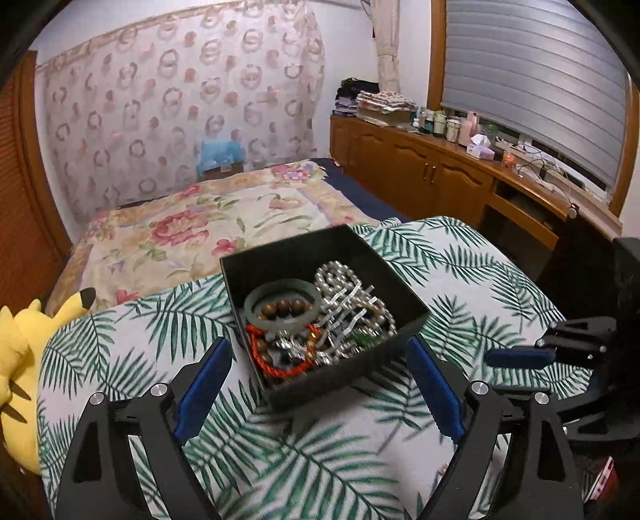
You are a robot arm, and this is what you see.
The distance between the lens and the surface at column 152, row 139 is 130.8 cm.
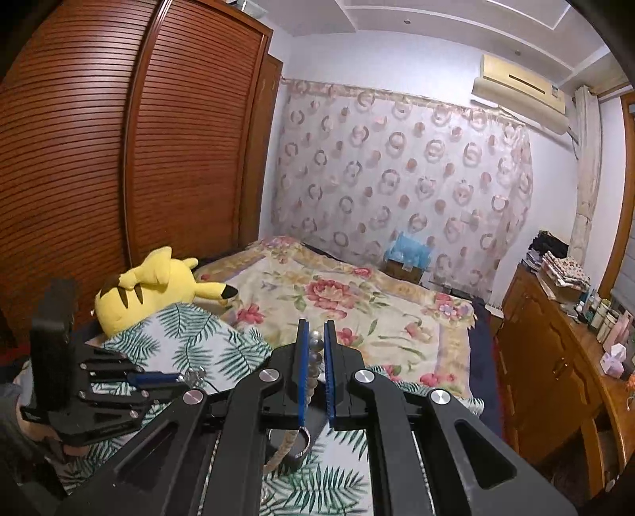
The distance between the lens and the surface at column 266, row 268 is 128.6 cm.
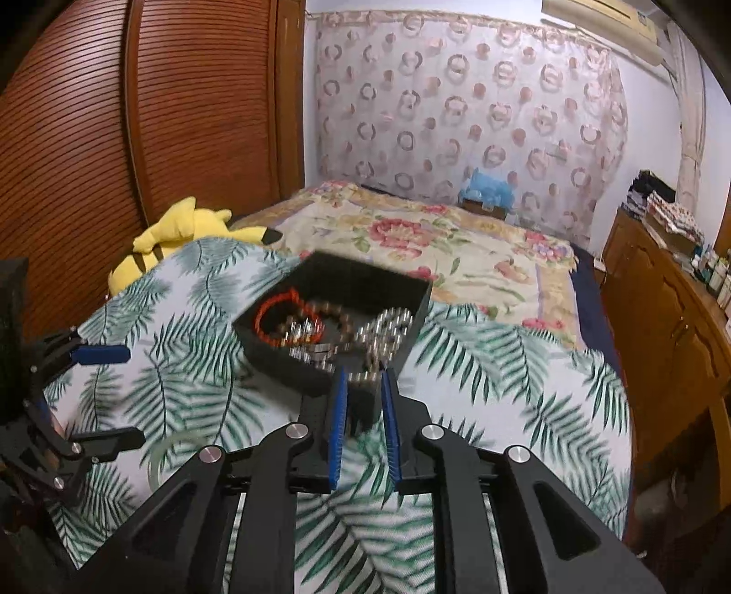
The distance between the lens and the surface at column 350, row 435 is 19.9 cm.
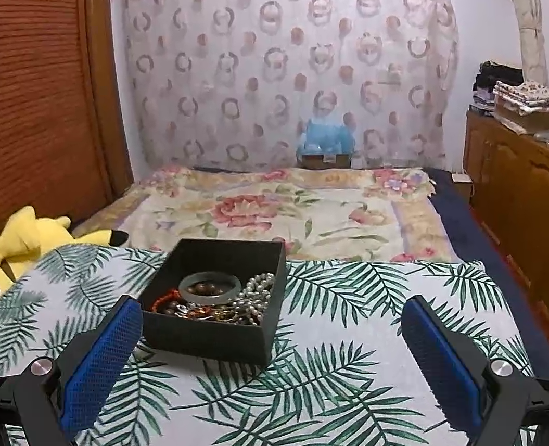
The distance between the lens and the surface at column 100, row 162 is 131.6 cm.
